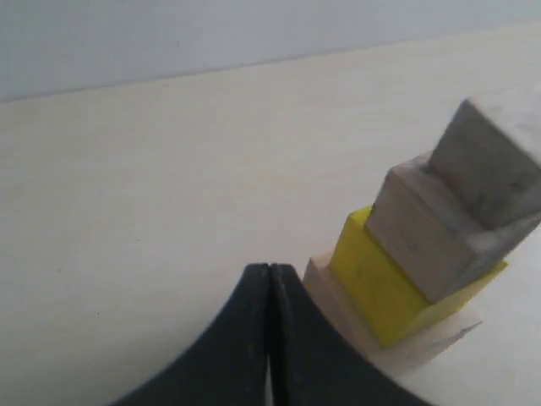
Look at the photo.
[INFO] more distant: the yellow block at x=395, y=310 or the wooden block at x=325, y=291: The wooden block.
